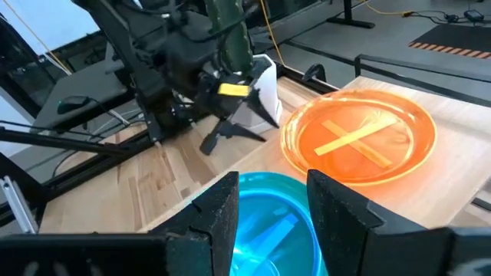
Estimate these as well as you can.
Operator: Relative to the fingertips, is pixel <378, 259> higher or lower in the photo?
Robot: Pixel <378, 259> is lower in the photo.
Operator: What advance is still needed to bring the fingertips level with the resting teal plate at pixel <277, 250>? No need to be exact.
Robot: 6 cm from the fingertips.
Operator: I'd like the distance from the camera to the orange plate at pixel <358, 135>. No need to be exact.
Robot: About 28 cm from the camera.
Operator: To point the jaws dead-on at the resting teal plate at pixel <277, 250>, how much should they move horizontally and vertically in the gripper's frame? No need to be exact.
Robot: Translate 1 cm to the right and 10 cm down.
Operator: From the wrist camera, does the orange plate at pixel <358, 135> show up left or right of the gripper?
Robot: Confirmed: right.
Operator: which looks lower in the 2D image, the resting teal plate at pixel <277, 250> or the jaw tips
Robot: In the 2D image, the resting teal plate at pixel <277, 250> appears lower than the jaw tips.
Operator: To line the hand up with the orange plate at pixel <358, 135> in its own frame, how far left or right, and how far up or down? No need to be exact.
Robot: To center the orange plate at pixel <358, 135> on the tool axis, the gripper moves 11 cm to the right and 4 cm down.
